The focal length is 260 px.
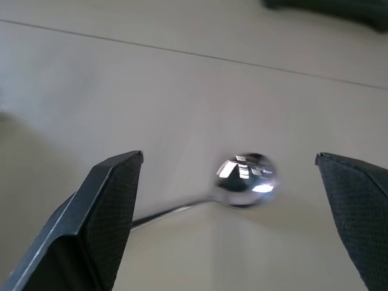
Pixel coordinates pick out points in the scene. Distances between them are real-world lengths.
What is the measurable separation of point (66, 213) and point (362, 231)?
82mm

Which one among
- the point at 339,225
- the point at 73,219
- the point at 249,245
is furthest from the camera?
the point at 249,245

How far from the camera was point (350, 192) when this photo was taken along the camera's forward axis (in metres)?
0.080

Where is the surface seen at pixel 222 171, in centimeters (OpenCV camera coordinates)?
(2.3, 2.1, 20.3)

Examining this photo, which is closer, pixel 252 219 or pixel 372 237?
pixel 372 237

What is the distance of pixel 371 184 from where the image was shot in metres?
0.071

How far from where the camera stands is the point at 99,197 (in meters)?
0.064

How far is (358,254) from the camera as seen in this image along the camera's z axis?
7.6 centimetres

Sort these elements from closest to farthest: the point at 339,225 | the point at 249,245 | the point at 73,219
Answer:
1. the point at 73,219
2. the point at 339,225
3. the point at 249,245

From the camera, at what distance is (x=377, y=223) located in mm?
68

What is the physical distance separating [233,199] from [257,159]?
4.2 centimetres

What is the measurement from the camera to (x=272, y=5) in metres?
0.412

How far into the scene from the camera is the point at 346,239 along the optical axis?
83 millimetres

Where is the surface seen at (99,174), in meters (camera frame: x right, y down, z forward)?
(-0.027, 0.008, 0.072)

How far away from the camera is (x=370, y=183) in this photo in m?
0.071

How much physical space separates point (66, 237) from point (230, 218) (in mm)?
141

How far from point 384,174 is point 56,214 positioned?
88 millimetres

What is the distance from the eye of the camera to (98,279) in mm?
63

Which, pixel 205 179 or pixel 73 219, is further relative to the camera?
pixel 205 179

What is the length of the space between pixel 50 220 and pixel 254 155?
17.6cm

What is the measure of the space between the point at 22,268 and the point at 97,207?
0.019 metres

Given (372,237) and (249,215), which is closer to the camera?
(372,237)

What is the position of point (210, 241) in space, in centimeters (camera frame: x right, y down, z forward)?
(1.1, 6.4, 17.0)
